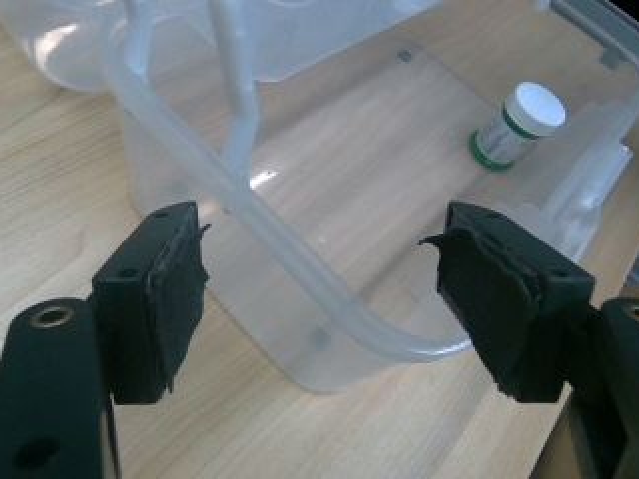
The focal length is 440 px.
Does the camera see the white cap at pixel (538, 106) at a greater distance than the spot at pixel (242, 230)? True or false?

true

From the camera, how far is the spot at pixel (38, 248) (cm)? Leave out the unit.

21.5

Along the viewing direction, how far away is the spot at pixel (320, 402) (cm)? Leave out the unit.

22.2

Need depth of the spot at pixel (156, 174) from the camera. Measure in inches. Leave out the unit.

7.8

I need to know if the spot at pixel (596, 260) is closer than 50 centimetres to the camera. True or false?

true

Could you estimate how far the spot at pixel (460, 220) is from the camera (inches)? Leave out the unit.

4.1

